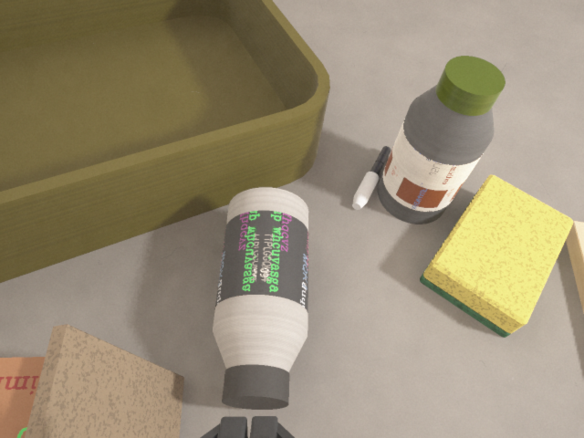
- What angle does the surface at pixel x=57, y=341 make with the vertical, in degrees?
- 68°
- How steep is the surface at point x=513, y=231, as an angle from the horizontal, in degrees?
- 0°
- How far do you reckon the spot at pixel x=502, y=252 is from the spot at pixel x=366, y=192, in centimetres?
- 8.8 centimeters
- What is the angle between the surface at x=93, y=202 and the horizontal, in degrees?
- 90°
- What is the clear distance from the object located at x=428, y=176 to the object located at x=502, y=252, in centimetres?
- 1.0 centimeters
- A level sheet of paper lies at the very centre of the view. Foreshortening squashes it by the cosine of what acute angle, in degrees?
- 34°
